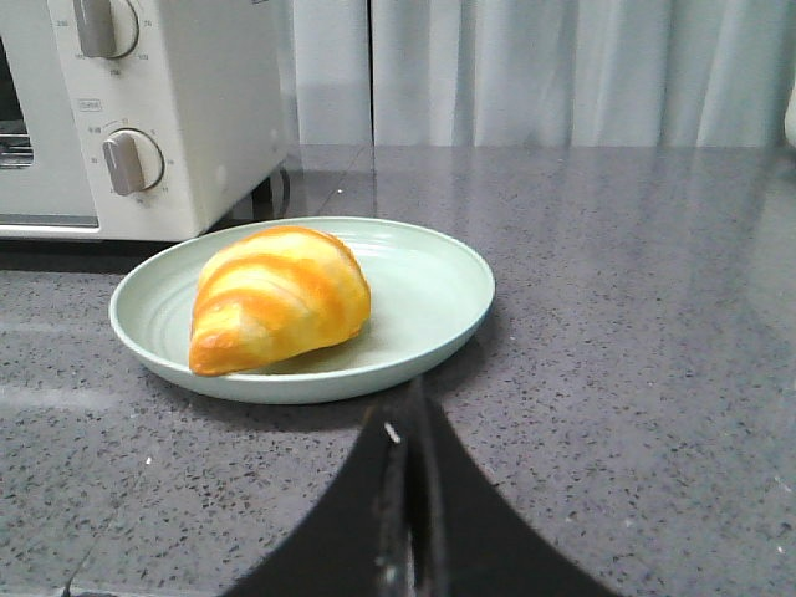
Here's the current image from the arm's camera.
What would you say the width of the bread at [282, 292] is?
It measures about 7.9 cm.
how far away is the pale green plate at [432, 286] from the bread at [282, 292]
Approximately 12.9 cm.
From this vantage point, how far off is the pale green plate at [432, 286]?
36.8 cm, roughly.
